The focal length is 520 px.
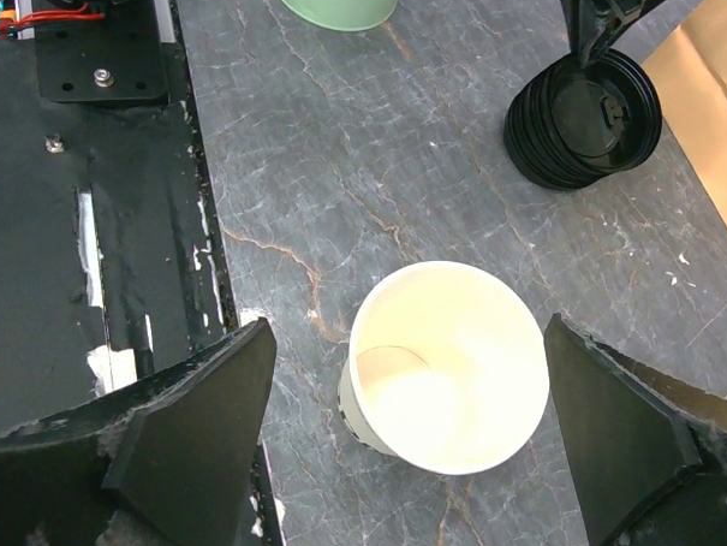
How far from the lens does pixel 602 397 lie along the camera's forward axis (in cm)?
10.0

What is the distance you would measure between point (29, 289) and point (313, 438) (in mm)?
170

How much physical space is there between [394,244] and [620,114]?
0.639ft

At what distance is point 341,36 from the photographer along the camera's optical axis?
16.03 inches

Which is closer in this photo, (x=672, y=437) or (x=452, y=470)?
(x=672, y=437)

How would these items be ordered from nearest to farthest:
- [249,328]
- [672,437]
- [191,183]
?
1. [672,437]
2. [249,328]
3. [191,183]

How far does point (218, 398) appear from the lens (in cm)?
10.8

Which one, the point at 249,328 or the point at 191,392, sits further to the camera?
the point at 249,328

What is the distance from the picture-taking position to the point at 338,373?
312 millimetres

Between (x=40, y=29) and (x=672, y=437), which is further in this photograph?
(x=40, y=29)

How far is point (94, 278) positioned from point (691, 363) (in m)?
0.407

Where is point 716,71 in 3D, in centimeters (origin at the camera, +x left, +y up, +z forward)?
(-29.6, 16.9, 40.5)

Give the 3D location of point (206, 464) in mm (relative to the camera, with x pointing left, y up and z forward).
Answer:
(30, -37, 103)

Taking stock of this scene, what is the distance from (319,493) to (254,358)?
0.184 meters

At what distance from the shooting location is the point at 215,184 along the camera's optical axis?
1.114ft

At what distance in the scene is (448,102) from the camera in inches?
16.03

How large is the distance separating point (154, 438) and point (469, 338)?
0.208 m

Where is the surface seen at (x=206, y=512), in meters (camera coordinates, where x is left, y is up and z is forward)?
(0.030, -0.046, 0.103)

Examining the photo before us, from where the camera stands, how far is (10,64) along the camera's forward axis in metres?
0.335

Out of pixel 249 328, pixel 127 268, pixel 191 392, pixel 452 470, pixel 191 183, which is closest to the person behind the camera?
pixel 191 392

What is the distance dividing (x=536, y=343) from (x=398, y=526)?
14.0 cm

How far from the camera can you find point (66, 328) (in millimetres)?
288

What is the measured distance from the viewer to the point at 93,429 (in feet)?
0.250
